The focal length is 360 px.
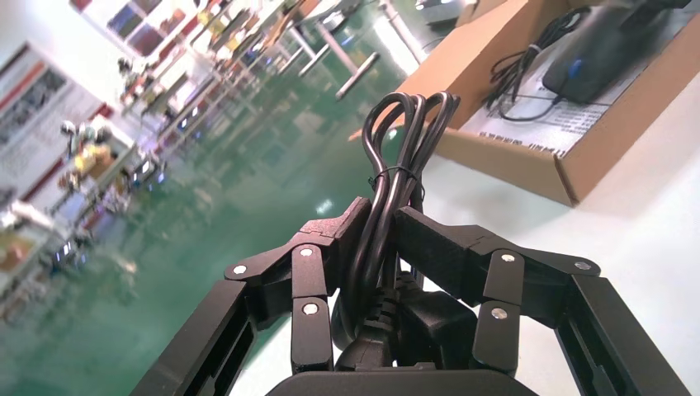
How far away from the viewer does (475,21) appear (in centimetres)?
51.9

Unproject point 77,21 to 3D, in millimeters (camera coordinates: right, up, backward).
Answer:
(-3767, 2490, -4901)

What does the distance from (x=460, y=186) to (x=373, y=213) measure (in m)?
0.24

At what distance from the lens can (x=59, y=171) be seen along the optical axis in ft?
18.31

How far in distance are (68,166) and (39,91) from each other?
1.12 meters

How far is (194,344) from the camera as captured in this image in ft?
0.29

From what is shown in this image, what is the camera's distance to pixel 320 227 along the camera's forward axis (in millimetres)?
144

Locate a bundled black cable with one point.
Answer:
(404, 133)

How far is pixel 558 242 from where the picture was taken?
0.27 m

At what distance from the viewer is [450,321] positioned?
0.360 ft

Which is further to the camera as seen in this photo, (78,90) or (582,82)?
(78,90)

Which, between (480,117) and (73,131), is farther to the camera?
(73,131)

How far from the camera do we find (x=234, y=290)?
4.24 inches

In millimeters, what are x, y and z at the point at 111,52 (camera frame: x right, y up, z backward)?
(-3448, 2161, -5117)

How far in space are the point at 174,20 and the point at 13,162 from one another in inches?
130.36

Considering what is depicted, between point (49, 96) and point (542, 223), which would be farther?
point (49, 96)

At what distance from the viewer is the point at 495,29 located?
1.416 ft

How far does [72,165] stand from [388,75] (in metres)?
5.44
